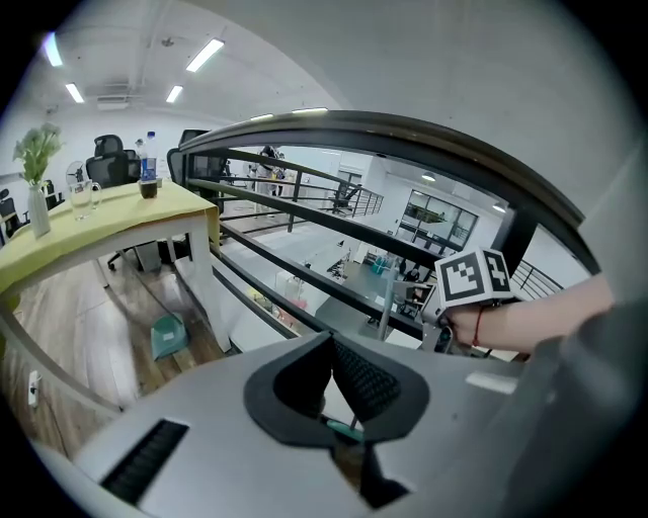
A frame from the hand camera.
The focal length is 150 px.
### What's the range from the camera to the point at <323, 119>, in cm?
Approx. 25.5 centimetres.

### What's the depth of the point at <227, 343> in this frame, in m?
Approx. 0.663 metres.

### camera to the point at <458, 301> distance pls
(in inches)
Approx. 5.9 inches.

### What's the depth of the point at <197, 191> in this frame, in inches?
Approx. 41.4 inches.

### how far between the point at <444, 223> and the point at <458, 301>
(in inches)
Approx. 275.6 inches.

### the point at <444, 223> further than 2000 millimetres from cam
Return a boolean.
True

